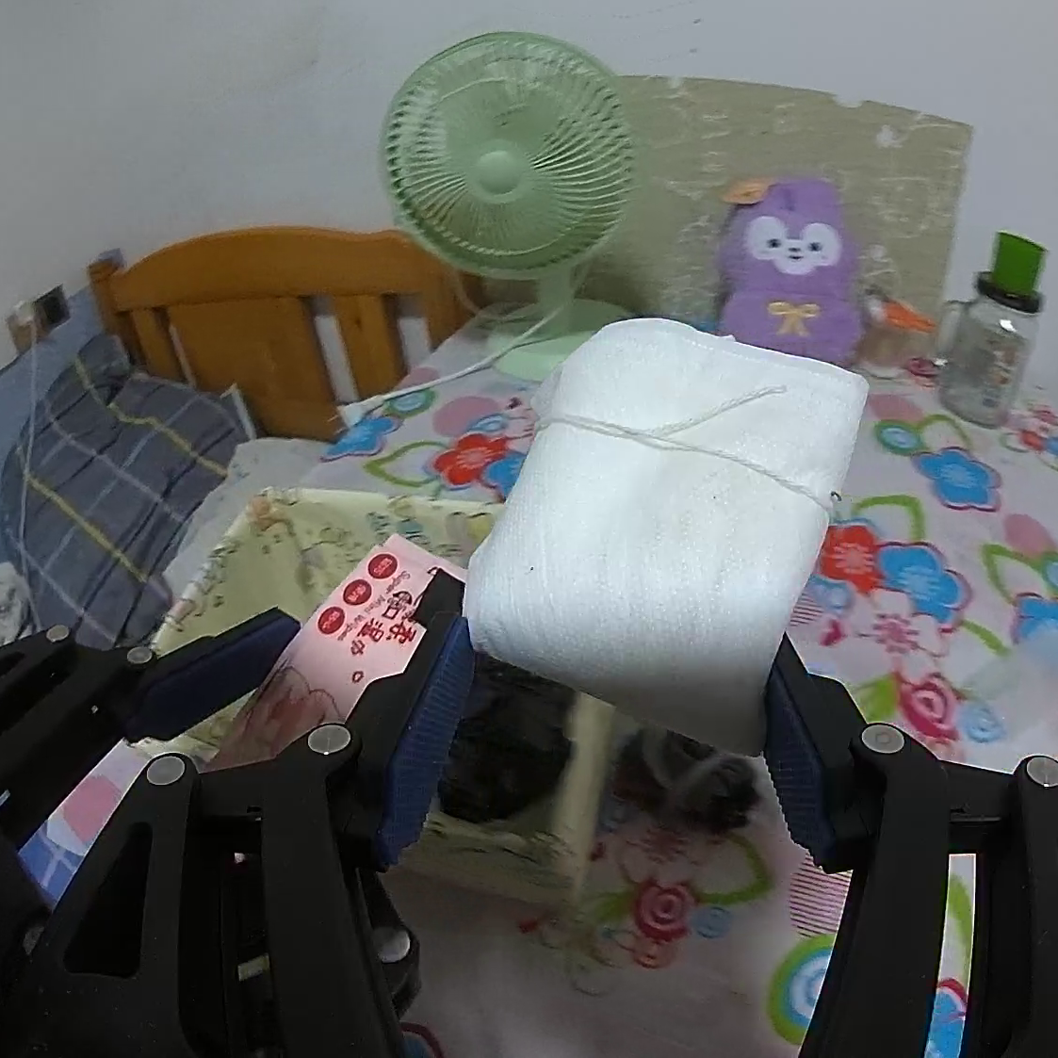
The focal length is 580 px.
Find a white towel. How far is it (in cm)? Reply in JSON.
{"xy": [643, 575], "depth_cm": 10.9}
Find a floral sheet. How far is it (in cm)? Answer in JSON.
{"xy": [973, 545], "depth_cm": 36.5}
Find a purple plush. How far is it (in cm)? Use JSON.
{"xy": [789, 260], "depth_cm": 49.6}
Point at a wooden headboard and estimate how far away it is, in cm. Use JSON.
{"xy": [235, 294], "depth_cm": 76.5}
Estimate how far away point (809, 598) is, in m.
0.337
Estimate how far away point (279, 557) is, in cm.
27.7
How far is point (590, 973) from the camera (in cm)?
17.8
